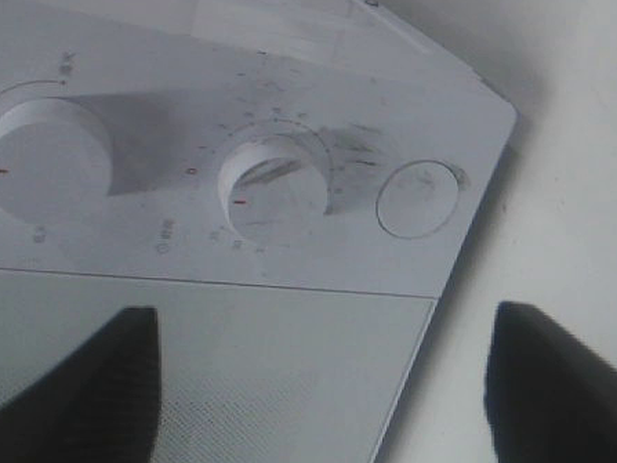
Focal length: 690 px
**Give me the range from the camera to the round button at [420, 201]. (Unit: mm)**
274

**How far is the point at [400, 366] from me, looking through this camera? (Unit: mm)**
320

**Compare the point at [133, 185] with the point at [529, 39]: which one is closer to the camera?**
point at [133, 185]

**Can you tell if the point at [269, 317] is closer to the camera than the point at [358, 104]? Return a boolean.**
False

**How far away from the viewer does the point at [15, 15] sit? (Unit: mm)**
200

